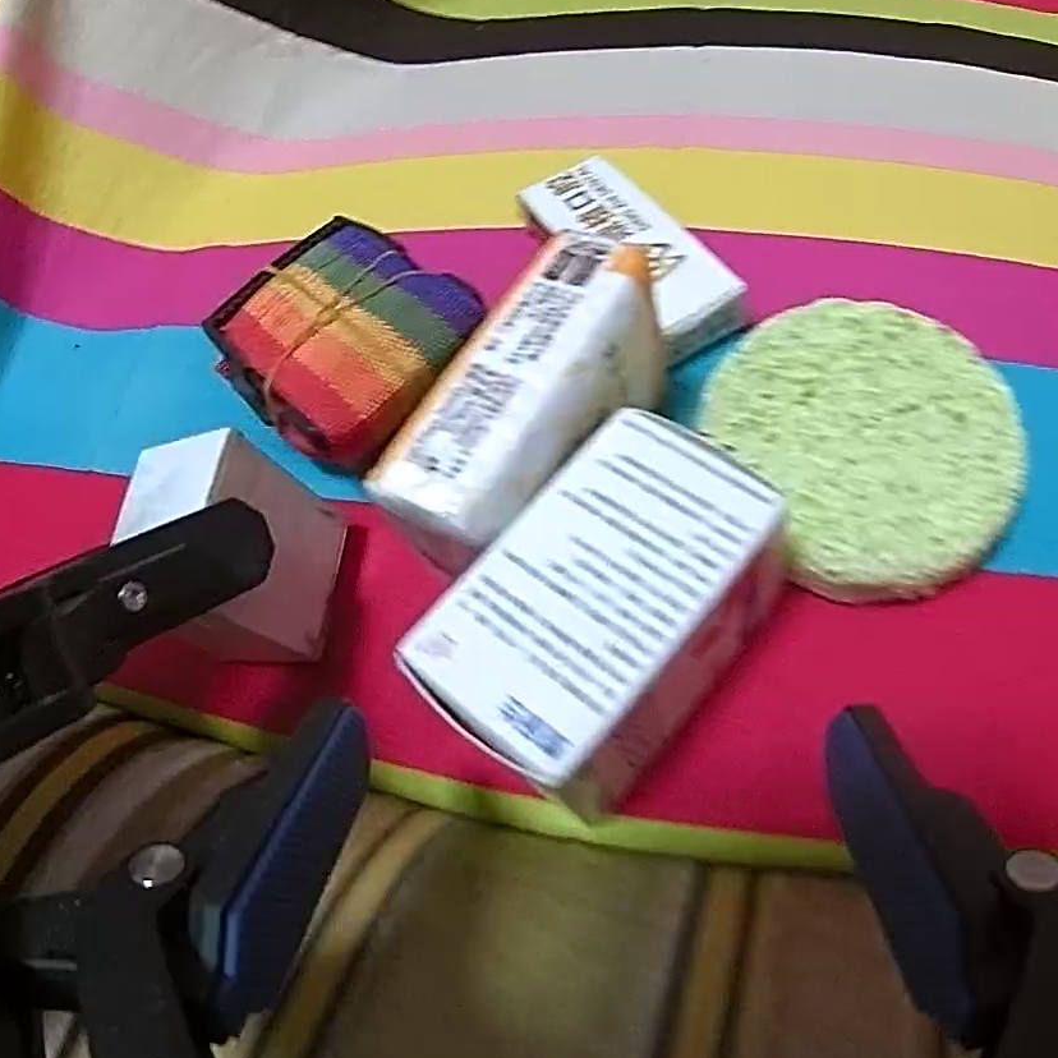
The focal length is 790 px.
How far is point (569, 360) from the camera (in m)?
0.149
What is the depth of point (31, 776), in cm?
14.3
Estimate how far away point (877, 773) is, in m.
0.093
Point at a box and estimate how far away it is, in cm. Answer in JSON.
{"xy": [584, 635], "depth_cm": 13.0}
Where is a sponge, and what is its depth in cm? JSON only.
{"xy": [875, 417], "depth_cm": 17.4}
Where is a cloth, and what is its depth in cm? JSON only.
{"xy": [1024, 36], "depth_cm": 28.4}
